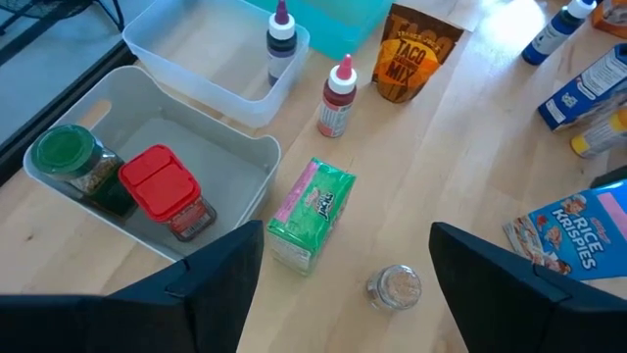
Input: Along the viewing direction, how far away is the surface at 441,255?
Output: 3.8 inches or so.
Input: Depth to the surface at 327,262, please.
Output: Roughly 13.4 inches from the viewpoint.
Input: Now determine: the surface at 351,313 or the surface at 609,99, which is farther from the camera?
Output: The surface at 609,99 is deeper.
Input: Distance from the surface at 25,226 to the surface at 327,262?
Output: Approximately 12.4 inches.
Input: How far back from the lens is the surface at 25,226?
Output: The surface at 25,226 sits about 12.7 inches away.
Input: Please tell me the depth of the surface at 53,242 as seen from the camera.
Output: The depth is 12.6 inches.
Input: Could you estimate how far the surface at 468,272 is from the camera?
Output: Somewhere near 3.3 inches.
